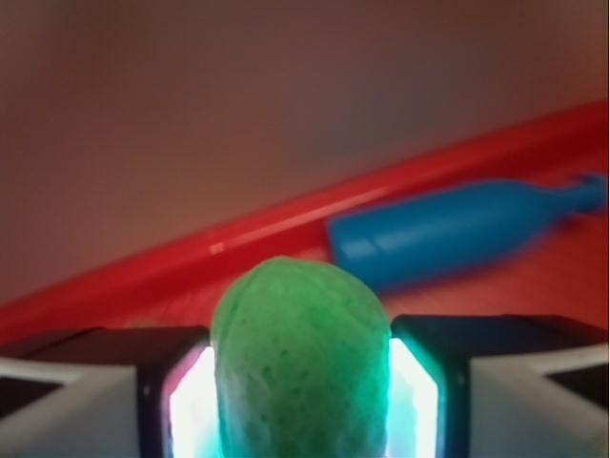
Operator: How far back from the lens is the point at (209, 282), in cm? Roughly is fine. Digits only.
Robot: 13
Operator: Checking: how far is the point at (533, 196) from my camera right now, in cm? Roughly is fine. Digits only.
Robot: 11
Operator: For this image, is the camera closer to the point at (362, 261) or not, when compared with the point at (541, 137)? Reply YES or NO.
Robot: YES
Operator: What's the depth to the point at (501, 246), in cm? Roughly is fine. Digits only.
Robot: 11
